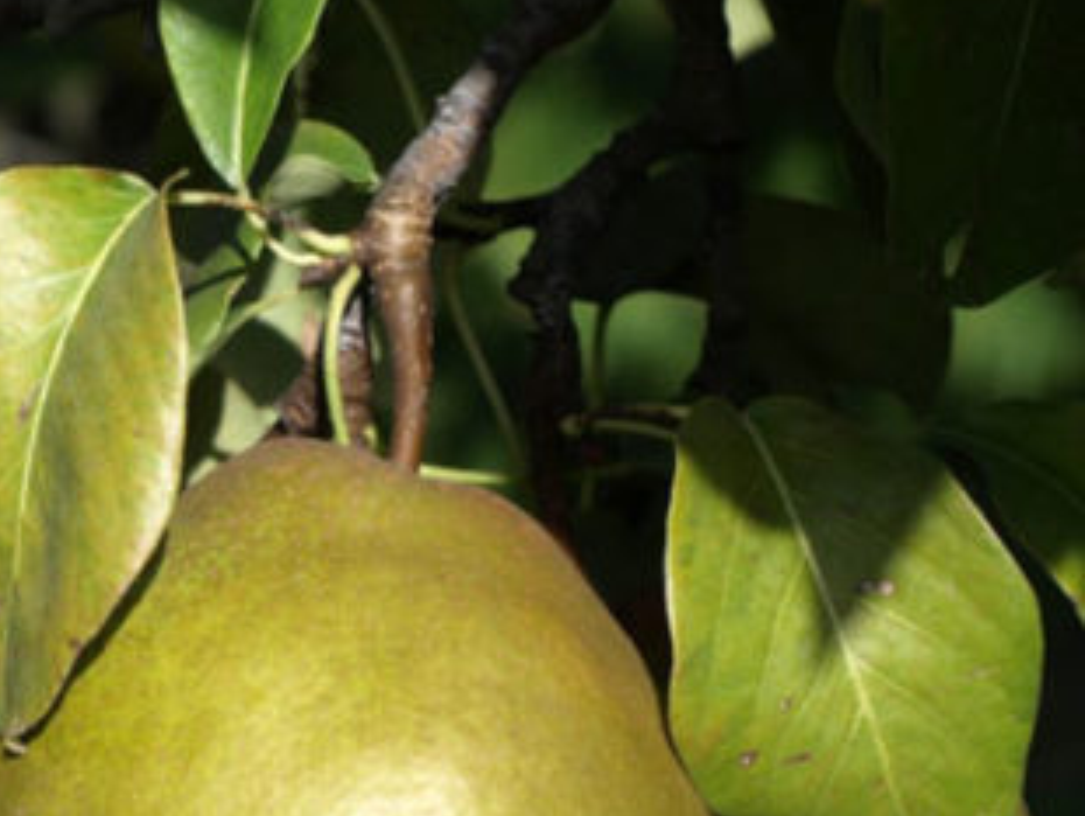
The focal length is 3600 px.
**Along whichever side is longest, how long is the leaf midrib seen at (36, 436)?**
It's about 0.058 m long.

**Camera-to-sunlit leaf seen at (36, 422) range?**
It's 0.380 m away.

